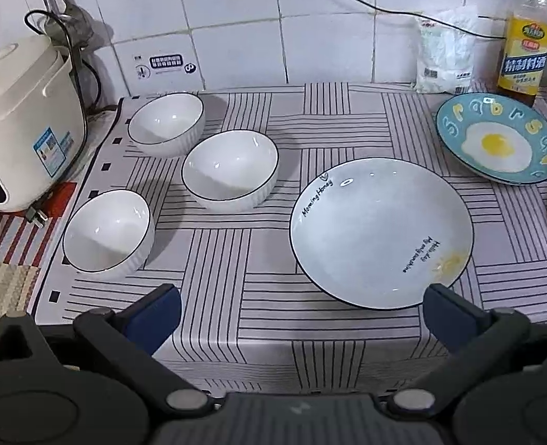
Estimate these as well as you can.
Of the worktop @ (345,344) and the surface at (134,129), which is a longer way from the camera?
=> The surface at (134,129)
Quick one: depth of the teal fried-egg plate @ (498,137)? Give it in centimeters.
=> 50.0 cm
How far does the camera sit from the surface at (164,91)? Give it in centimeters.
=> 69.5 cm
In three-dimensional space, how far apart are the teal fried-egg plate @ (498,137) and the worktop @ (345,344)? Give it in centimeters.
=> 38.0 cm
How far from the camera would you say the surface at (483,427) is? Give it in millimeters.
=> 50 mm
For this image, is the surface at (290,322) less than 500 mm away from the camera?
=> Yes
